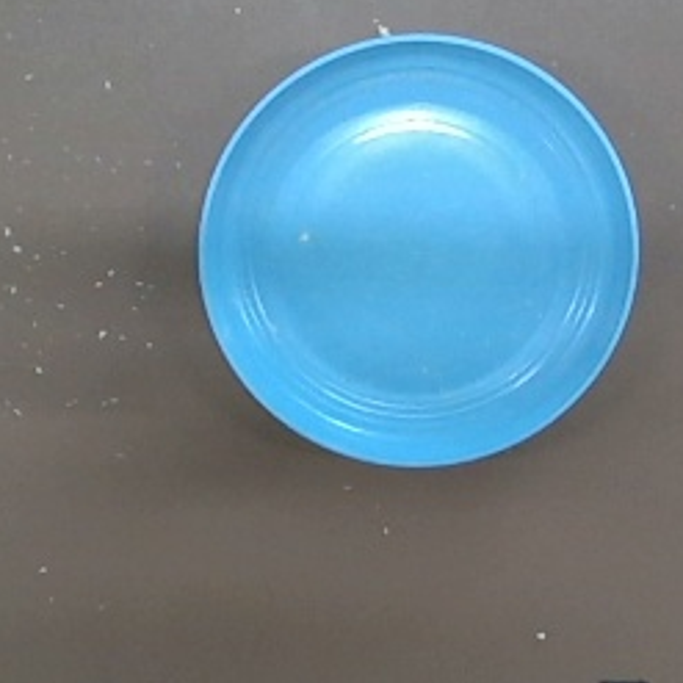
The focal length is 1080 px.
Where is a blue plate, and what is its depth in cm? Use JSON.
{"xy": [418, 219], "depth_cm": 49.7}
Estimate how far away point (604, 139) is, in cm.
46.6
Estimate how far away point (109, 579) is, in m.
0.540
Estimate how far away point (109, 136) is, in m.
0.494
